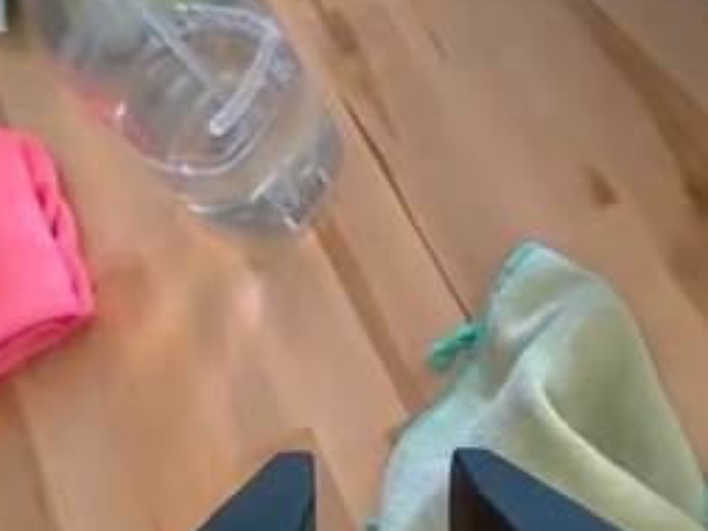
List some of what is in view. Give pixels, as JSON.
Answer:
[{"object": "clear spray bottle", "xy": [172, 54]}]

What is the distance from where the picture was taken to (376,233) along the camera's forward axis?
0.454m

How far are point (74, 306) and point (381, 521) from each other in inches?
7.52

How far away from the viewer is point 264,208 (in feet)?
1.410

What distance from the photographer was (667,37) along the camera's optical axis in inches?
17.79

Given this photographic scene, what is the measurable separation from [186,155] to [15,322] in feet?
0.460

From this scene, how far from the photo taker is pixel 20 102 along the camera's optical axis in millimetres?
540

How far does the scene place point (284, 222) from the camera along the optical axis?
446mm

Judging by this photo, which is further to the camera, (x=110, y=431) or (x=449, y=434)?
(x=110, y=431)

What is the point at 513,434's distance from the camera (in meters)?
0.329

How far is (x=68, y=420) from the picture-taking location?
459 mm

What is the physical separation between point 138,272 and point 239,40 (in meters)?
0.170

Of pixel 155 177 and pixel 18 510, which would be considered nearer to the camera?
pixel 18 510

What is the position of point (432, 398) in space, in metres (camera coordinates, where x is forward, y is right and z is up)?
(0.418, 0.035, -0.061)

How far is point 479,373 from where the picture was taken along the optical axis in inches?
15.86

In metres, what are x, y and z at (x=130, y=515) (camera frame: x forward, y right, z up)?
(0.433, -0.110, -0.122)

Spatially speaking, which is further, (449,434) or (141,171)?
(141,171)

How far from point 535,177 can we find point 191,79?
179 millimetres
